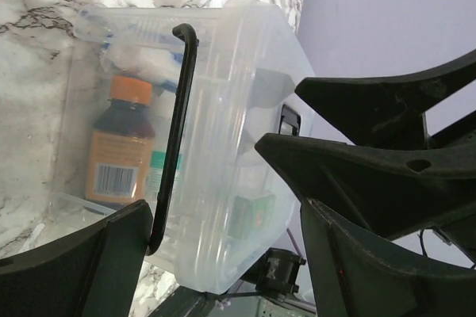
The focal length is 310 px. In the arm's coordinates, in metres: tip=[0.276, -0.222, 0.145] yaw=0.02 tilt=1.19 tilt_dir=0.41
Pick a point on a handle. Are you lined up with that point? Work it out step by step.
Handle: pixel (185, 32)
Spot straight below the gripper: (188, 195)
Error right in the image ≈ 0.024 m
Error up in the image ≈ 0.073 m
Image right, in the arm's axes = (cos(yaw), sin(yaw)) = (cos(0.02), sin(0.02)) = (1.000, 0.020)
Image up, in the arm's axes = (-sin(yaw), cos(yaw)) = (-0.020, 1.000)
Move = error right · image right + error up · image up = 0.024 · (1.000, 0.020) + 0.073 · (-0.020, 1.000) = (0.023, 0.073) m
Goal = tip + move = (0.276, -0.222) + (0.023, 0.073) = (0.299, -0.149) m
Length of the move = √(0.023² + 0.073²) = 0.077 m
Lined up (within 0.02 m)? 0.077 ≥ 0.02, so no
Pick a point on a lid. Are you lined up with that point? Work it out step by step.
Lid: pixel (132, 90)
Spot straight below the gripper: (188, 195)
Error right in the image ≈ 0.063 m (measured parallel to the ground, though from here the point appears left of the landing spot)
Error up in the image ≈ 0.028 m
Image right, in the arm's axes = (cos(yaw), sin(yaw)) = (cos(0.02), sin(0.02)) = (1.000, 0.020)
Image up, in the arm's axes = (-sin(yaw), cos(yaw)) = (-0.020, 1.000)
Move = error right · image right + error up · image up = 0.063 · (1.000, 0.020) + 0.028 · (-0.020, 1.000) = (0.062, 0.029) m
Goal = tip + move = (0.276, -0.222) + (0.062, 0.029) = (0.338, -0.193) m
Length of the move = √(0.062² + 0.029²) = 0.068 m
Lined up (within 0.02 m)? 0.068 ≥ 0.02, so no
